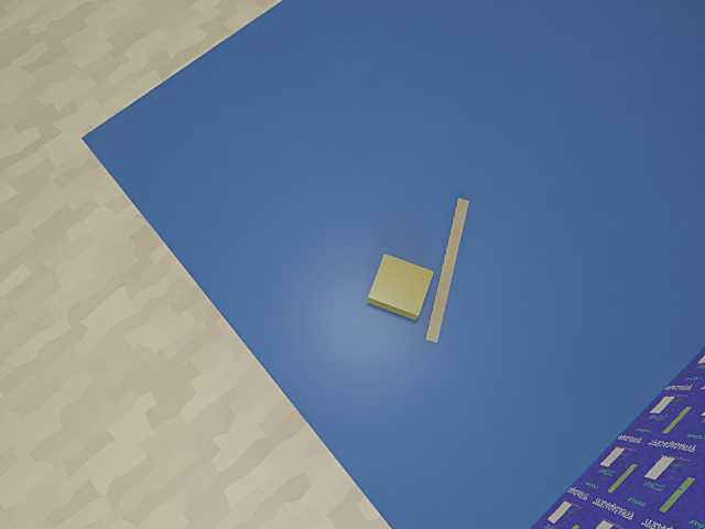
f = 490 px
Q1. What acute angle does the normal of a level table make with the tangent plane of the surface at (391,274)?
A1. 90 degrees

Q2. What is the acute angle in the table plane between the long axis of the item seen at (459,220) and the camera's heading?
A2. 16 degrees

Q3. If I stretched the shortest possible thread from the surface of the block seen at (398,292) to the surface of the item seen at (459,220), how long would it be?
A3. 1 centimetre

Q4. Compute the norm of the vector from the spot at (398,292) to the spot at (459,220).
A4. 12 centimetres

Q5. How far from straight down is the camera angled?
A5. 15 degrees

